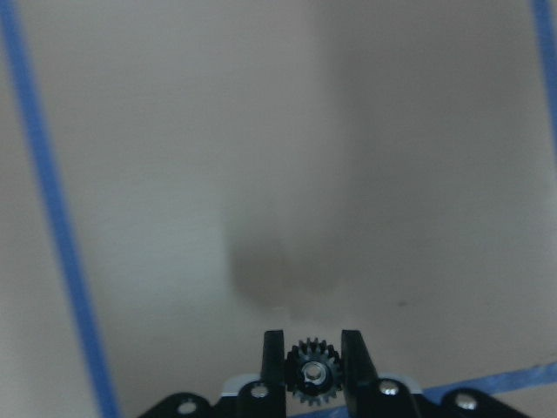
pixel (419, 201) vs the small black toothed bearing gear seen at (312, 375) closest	small black toothed bearing gear seen at (312, 375)
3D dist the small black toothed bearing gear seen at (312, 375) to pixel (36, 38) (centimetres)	20.7
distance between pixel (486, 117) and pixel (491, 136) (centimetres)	1.0
